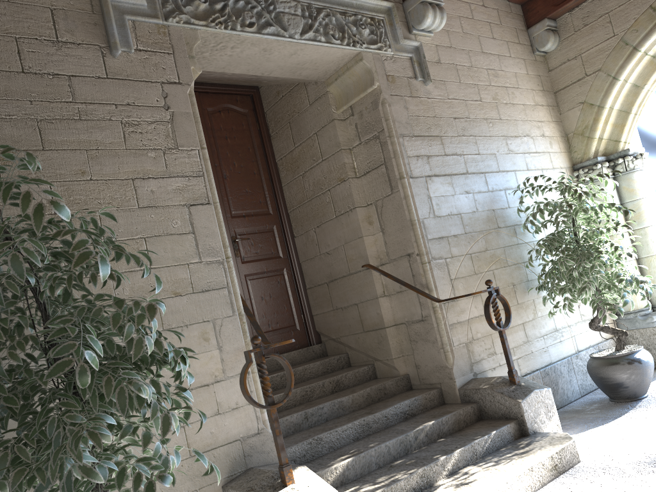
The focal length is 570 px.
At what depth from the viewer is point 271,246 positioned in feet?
14.0

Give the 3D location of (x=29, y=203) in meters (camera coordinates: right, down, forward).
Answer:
(-0.74, -0.17, 1.40)

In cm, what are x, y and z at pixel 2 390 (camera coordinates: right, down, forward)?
(-83, 30, 145)

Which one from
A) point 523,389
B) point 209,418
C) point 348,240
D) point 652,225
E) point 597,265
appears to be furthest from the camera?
point 652,225

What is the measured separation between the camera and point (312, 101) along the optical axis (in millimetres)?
3952

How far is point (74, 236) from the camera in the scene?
1.80 meters

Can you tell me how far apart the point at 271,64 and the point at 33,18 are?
1369 millimetres

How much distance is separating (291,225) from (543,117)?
7.35ft

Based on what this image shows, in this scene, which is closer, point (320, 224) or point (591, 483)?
point (591, 483)

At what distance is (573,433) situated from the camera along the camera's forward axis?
3301mm

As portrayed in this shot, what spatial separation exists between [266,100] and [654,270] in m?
3.34

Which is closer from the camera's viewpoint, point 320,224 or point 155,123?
point 155,123

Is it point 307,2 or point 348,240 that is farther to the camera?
point 348,240

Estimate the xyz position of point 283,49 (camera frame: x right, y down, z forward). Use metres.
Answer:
(-0.25, -1.28, 3.25)

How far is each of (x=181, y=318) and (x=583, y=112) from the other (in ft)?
12.4

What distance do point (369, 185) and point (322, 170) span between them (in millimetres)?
415

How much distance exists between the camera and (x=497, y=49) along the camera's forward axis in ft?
14.5

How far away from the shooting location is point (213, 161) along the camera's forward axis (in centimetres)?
410

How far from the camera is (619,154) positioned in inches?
180

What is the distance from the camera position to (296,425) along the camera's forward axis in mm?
3147

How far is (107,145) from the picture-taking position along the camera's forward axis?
8.06 feet

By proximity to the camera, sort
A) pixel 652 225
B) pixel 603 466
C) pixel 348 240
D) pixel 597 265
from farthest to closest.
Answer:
pixel 652 225
pixel 348 240
pixel 597 265
pixel 603 466

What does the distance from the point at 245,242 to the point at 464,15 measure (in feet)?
7.76
